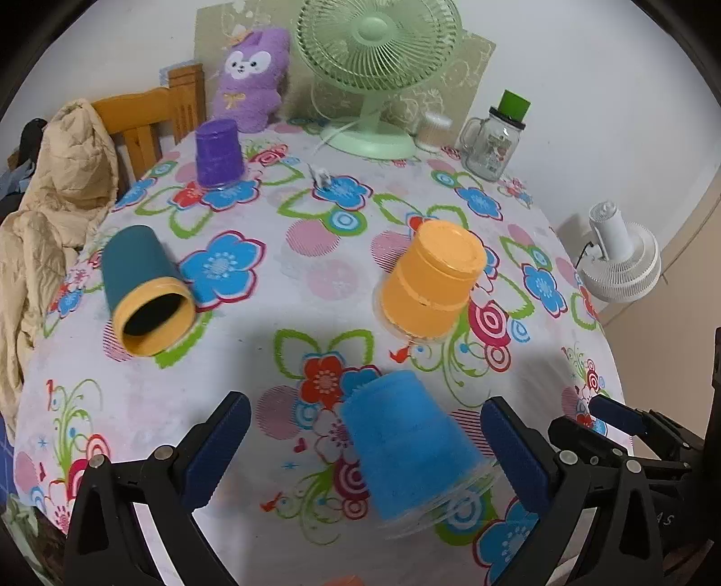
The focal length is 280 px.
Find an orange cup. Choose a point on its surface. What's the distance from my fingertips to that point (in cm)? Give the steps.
Where the fingertips would meet: pixel (362, 386), depth ~ 13.1 cm
Orange cup: pixel (428, 280), depth ~ 17.7 cm
Ahead = object depth - fingertip depth = 17.7 - 13.1 = 4.6 cm
Right of the fingertips ~ 4.3 cm
Down from the fingertips ~ -5.7 cm
Distance = sqrt(ahead**2 + right**2 + down**2) = sqrt(4.6**2 + 4.3**2 + (-5.7)**2) = 8.5 cm
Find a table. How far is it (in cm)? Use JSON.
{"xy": [289, 280], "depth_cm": 23.2}
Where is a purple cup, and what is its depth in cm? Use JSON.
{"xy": [219, 153], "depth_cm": 25.1}
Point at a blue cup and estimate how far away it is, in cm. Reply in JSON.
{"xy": [406, 446], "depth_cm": 11.8}
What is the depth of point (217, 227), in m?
0.252
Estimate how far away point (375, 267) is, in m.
0.259
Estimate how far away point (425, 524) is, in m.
0.145
